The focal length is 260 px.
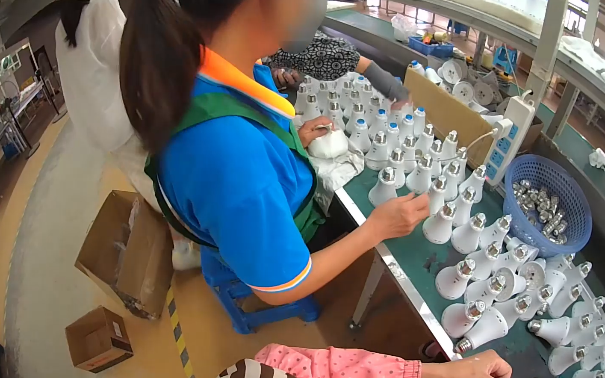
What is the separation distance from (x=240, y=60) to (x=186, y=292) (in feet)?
4.186

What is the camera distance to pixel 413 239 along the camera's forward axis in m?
0.485

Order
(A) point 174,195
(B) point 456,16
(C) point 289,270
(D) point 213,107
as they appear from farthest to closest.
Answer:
(B) point 456,16, (C) point 289,270, (A) point 174,195, (D) point 213,107

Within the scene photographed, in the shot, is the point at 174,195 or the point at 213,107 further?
the point at 174,195

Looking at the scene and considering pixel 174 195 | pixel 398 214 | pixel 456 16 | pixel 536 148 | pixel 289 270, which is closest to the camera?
pixel 174 195

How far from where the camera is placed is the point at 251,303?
0.846 metres

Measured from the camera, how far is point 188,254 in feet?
3.902

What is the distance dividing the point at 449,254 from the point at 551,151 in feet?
1.903

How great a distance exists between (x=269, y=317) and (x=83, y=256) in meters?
1.056

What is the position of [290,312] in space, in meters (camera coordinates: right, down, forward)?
(-0.051, 0.490, 0.959)

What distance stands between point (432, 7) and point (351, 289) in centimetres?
109.1

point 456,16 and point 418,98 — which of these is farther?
point 418,98

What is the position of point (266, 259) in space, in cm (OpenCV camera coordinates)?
(-4.7, 9.1, 32.8)

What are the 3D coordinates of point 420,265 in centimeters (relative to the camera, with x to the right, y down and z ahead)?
(22.3, 14.6, 44.8)

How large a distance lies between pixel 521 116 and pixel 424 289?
15.66 inches

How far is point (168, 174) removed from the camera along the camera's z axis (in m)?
0.284

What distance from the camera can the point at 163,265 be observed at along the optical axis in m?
1.232

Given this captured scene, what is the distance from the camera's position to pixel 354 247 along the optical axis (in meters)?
0.437

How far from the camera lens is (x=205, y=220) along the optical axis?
29.8 cm

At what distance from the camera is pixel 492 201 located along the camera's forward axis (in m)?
0.535

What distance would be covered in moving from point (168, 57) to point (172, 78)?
2.1 centimetres

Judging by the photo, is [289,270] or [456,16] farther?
[456,16]

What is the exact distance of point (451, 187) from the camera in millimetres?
530
